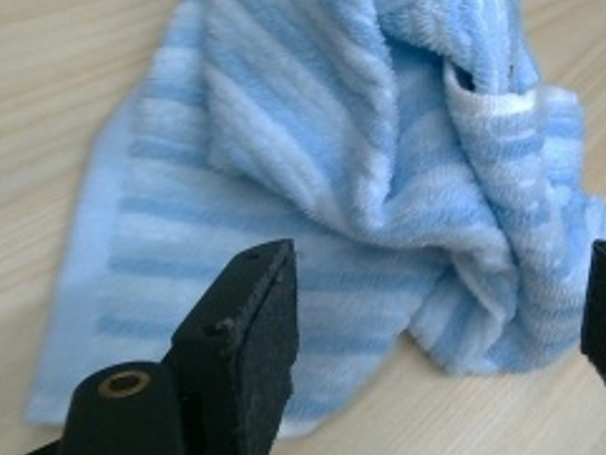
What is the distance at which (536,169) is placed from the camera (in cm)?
14.2

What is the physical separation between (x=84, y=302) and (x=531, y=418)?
151 millimetres

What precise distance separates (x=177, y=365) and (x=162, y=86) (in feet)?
0.45

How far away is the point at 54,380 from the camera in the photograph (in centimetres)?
15.9

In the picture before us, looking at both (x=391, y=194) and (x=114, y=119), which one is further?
(x=114, y=119)

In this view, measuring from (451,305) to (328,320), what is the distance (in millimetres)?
41

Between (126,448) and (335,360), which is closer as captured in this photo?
(126,448)

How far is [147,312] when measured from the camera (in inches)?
6.68

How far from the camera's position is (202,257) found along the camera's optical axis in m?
0.18

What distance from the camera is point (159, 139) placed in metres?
0.19

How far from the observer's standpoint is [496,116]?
0.446ft

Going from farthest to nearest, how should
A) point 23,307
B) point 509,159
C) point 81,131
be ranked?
point 81,131 > point 23,307 > point 509,159

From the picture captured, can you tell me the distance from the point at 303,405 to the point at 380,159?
0.258 ft

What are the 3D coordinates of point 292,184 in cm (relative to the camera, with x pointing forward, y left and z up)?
(16.3, 0.2, 1.2)

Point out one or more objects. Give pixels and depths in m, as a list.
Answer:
- crumpled blue-and-white striped towel (365,134): 0.156 m

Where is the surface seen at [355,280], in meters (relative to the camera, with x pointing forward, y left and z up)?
(0.179, -0.018, -0.017)

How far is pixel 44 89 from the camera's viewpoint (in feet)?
0.62

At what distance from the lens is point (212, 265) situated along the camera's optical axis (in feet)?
0.59
